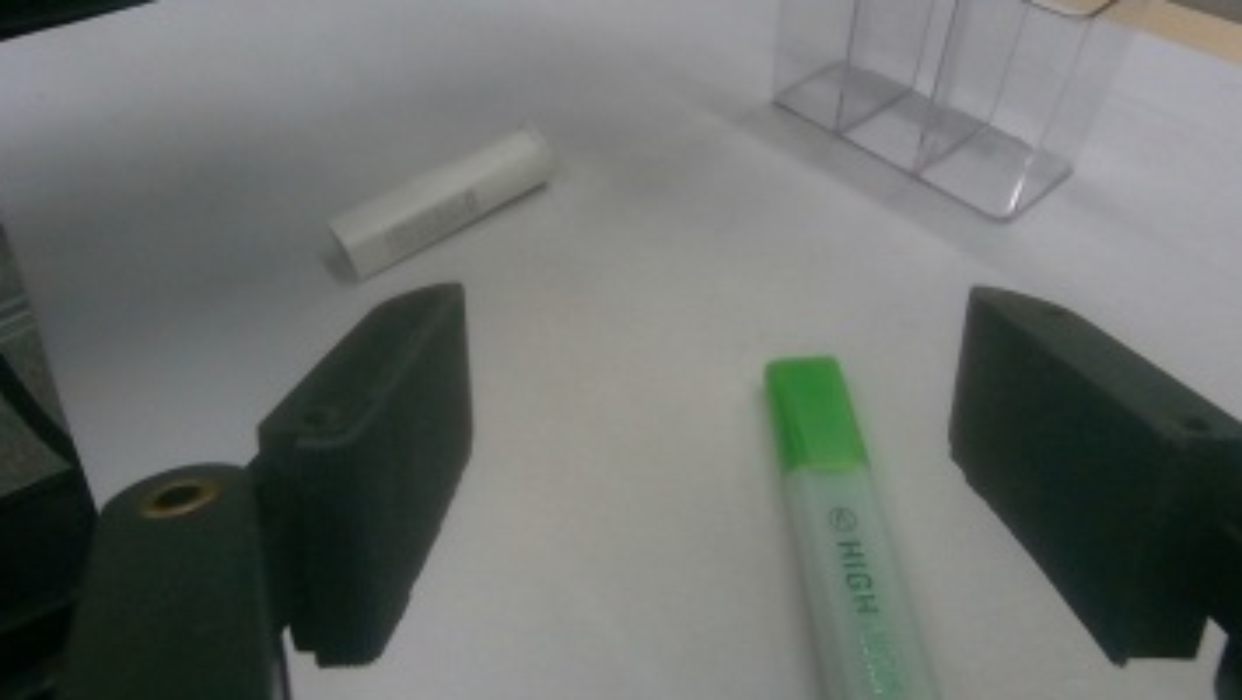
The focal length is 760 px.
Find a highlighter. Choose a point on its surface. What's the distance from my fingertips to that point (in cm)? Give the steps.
Where the fingertips would meet: pixel (702, 339), depth ≈ 11.2 cm
Highlighter: pixel (869, 638), depth ≈ 17.7 cm
Forward = object depth − fingertip depth = 17.7 − 11.2 = 6.5 cm
Right of the fingertips ≈ 4.4 cm
Down from the fingertips ≈ 7.5 cm
Straight-line distance = √(forward² + right² + down²) = √(6.5² + 4.4² + 7.5²) = 10.9 cm
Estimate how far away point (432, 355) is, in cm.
8.6
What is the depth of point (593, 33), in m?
0.42
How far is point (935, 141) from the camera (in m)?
0.30
